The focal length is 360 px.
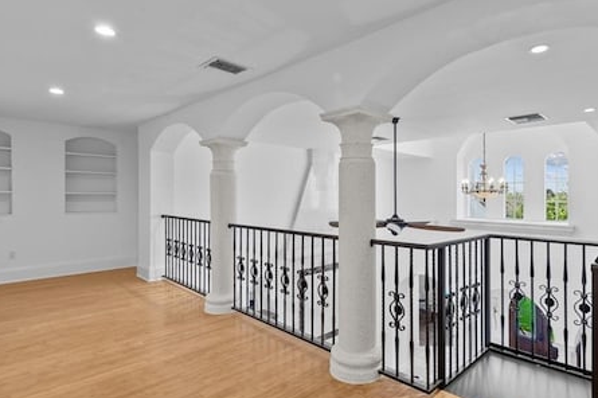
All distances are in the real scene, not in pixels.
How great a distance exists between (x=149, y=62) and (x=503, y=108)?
3851 millimetres

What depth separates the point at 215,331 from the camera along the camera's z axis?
3.82 m

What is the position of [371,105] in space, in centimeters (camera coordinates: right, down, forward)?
(57, -71, 274)

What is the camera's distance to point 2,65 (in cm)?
384

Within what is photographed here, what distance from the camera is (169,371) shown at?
299 centimetres

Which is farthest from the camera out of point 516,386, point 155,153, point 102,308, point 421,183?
point 421,183

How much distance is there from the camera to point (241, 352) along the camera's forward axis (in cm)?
327

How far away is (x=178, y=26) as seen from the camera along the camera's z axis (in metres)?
2.75

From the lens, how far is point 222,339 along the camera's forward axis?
11.8 ft

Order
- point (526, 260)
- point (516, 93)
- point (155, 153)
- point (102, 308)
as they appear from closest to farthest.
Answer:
point (516, 93) → point (102, 308) → point (155, 153) → point (526, 260)

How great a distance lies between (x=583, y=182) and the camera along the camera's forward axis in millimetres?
6626

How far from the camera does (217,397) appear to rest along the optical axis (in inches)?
101

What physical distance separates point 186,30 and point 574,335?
9863 millimetres

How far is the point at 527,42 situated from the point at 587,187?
594cm

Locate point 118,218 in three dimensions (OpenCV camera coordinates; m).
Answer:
(-3.35, 0.39, 7.48)

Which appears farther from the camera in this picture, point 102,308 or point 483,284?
point 102,308

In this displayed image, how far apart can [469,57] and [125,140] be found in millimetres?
6638

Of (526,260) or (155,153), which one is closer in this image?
(155,153)

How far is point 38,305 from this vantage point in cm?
499

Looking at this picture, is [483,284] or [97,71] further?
[97,71]

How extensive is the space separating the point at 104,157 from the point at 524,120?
737 centimetres

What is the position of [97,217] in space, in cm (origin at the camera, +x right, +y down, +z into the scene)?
(-361, 35, 725)

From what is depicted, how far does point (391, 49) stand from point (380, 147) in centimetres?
645
